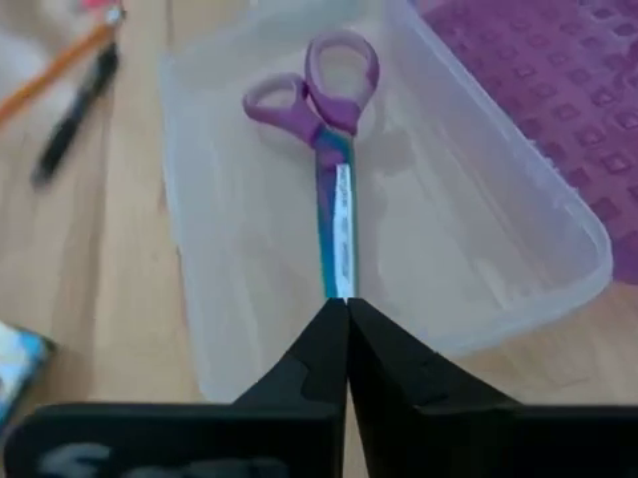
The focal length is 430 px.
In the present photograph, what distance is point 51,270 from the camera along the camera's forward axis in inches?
8.76

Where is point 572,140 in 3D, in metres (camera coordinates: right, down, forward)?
(0.107, -0.042, 0.185)

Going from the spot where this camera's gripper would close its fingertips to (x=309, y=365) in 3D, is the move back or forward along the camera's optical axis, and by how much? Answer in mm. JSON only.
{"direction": "back", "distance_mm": 40}

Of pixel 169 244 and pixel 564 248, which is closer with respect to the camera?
pixel 564 248

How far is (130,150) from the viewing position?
10.22 inches

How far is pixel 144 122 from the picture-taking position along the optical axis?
271mm

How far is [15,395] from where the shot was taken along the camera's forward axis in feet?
0.528

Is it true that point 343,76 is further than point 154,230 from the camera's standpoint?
Yes

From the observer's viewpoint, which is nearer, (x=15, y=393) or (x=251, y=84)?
(x=15, y=393)

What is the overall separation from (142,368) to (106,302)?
4.4 centimetres

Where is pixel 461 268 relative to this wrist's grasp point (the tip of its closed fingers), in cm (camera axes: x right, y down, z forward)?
(4.8, -0.8, 5.7)

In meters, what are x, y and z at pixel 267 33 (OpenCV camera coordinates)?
(-0.034, -0.136, 0.283)

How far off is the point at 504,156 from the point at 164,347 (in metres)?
0.169

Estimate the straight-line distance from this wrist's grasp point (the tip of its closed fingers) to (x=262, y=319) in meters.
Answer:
0.074

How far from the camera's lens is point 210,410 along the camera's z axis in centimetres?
3.5

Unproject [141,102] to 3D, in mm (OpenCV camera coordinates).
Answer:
(-120, -92, 284)

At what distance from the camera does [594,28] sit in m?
0.217

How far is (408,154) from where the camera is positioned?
0.203 metres

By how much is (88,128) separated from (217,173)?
123mm

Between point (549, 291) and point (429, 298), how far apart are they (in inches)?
1.61

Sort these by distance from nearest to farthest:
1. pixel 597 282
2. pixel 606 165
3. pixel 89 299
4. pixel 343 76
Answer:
pixel 597 282
pixel 606 165
pixel 89 299
pixel 343 76

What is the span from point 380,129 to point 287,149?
0.048 meters

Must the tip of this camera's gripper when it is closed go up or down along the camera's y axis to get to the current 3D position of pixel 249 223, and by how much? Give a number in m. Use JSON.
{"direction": "up", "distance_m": 0.026}

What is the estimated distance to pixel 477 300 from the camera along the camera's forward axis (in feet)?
0.521

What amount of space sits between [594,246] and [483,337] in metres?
0.055

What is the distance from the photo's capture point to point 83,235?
0.756 ft

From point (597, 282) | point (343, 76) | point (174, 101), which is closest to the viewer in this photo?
point (597, 282)
